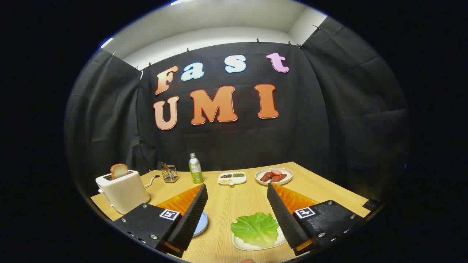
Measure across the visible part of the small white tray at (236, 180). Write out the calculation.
Real span ≈ 16.1 cm
Edge pixels: (217, 180), (246, 176)
Span in the image = √((246 - 217)² + (180 - 176)²) = 29 px
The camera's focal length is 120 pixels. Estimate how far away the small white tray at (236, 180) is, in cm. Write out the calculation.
Depth = focal length · real span / span in the image = 120 · 16.1 / 29 = 66.6 cm
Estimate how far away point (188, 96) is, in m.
0.892
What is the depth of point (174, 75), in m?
0.896
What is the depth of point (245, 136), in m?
0.881
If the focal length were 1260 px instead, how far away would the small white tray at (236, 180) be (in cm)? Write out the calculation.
Depth = focal length · real span / span in the image = 1260 · 16.1 / 29 = 699.5 cm
